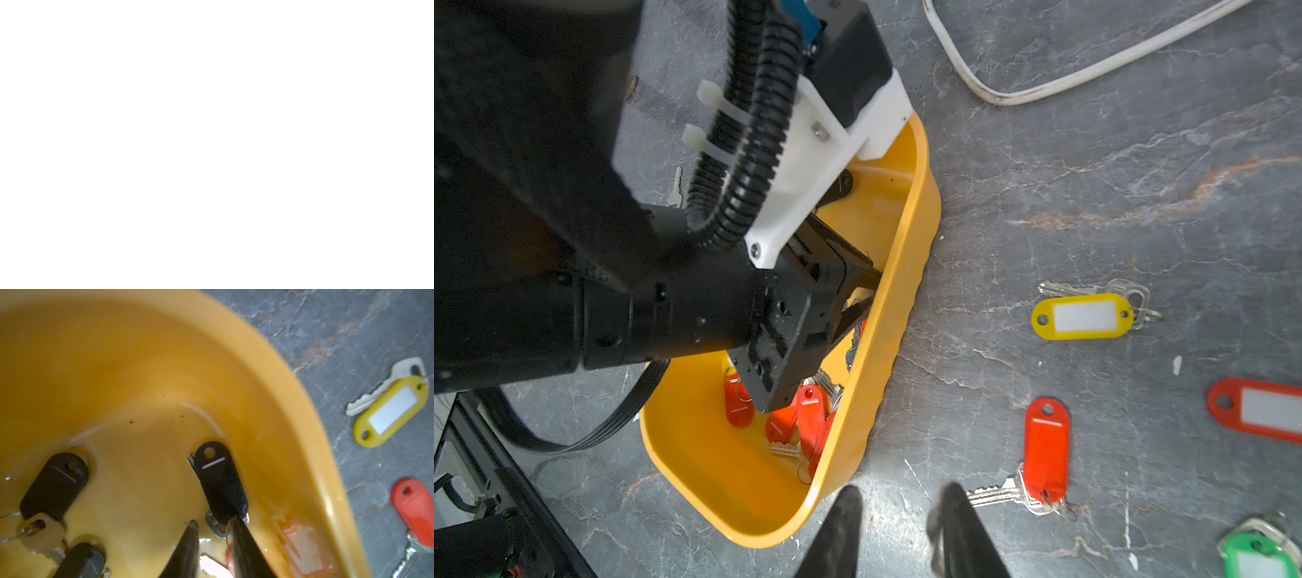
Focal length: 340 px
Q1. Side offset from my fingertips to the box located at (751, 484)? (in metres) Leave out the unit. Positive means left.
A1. 0.098

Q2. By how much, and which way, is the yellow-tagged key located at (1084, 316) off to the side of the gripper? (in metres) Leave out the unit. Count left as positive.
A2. -0.097

